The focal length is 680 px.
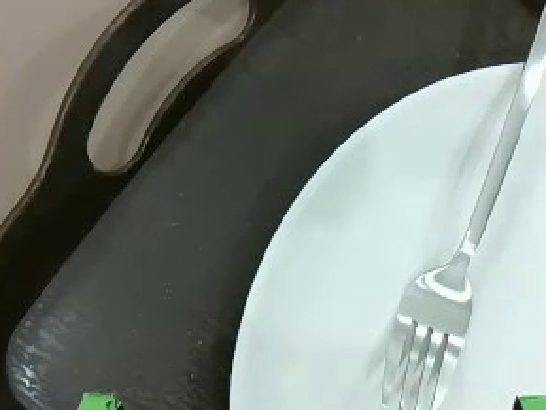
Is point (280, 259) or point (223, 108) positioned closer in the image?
point (280, 259)

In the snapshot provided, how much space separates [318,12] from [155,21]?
0.209ft

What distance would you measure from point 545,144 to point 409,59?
63 mm

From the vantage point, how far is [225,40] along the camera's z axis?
255 mm

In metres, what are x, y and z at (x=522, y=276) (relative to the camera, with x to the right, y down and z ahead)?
(0.095, 0.027, 0.249)

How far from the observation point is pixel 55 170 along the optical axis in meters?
0.228

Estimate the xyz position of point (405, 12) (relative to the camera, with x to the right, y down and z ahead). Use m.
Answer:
(0.052, -0.078, 0.265)

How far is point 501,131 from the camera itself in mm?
246

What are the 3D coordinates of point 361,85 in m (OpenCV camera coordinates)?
(0.033, -0.046, 0.258)

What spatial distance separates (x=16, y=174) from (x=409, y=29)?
0.527 ft

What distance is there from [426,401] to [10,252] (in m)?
0.156

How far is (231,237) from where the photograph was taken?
0.804 feet

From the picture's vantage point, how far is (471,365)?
24.1 cm

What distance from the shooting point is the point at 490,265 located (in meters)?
0.247

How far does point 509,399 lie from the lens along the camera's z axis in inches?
9.46

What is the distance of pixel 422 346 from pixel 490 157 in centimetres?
7.5

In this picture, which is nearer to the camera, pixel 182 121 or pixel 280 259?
pixel 280 259

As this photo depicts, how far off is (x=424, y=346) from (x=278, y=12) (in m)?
0.138

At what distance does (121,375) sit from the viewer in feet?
0.766

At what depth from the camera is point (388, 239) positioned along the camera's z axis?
0.785ft
